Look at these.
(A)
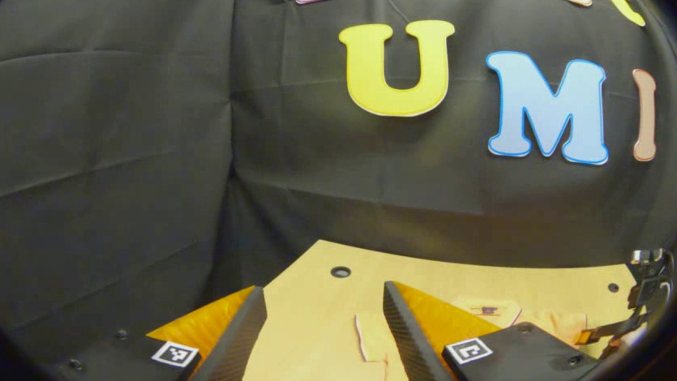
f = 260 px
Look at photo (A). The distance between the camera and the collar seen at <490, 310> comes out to 51.5 cm.
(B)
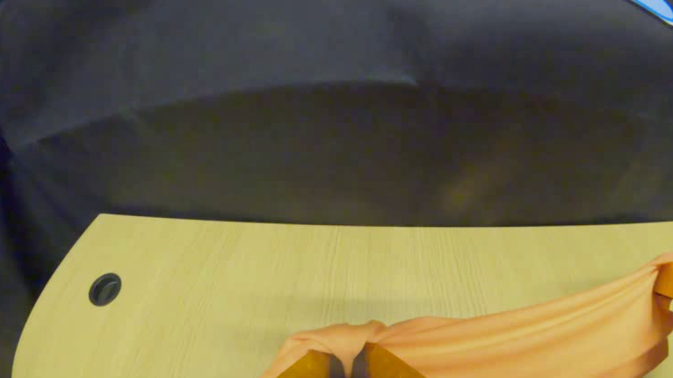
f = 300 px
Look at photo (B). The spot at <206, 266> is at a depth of 35.7 cm.
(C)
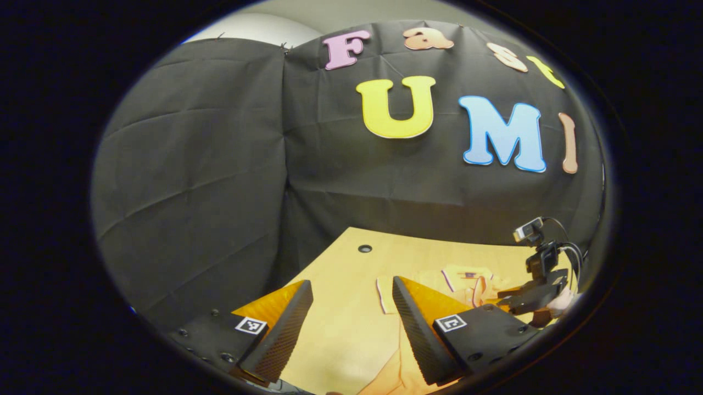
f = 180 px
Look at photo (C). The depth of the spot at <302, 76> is 71.9 cm.
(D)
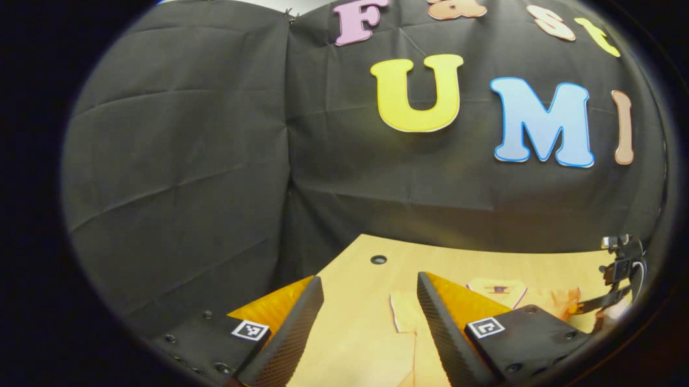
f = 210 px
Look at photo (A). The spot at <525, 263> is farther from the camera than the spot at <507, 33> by 17.5 cm.
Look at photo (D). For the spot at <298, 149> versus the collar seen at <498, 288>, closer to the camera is the collar seen at <498, 288>.
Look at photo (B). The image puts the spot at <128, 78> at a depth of 24.8 cm.
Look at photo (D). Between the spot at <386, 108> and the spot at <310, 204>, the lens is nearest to the spot at <386, 108>.
